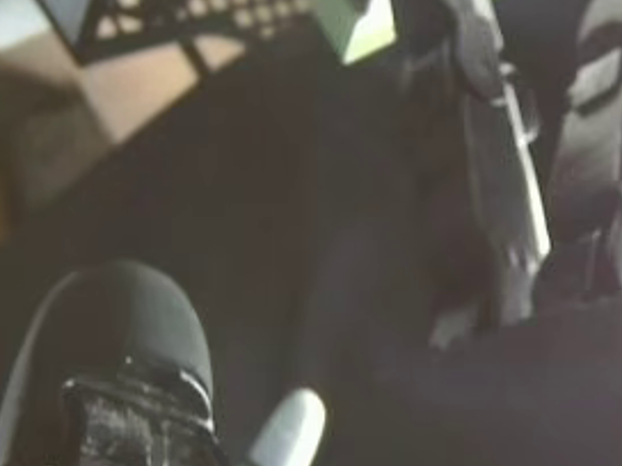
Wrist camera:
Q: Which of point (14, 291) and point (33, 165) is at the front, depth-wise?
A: point (14, 291)
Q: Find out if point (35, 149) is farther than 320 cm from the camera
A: no
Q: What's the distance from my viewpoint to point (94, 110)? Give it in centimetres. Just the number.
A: 212.4
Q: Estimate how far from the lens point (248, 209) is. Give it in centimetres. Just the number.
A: 88.5
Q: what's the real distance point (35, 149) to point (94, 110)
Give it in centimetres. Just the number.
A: 17.1
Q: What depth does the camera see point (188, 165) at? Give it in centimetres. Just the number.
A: 92.6
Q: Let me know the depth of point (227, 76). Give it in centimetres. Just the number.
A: 92.4
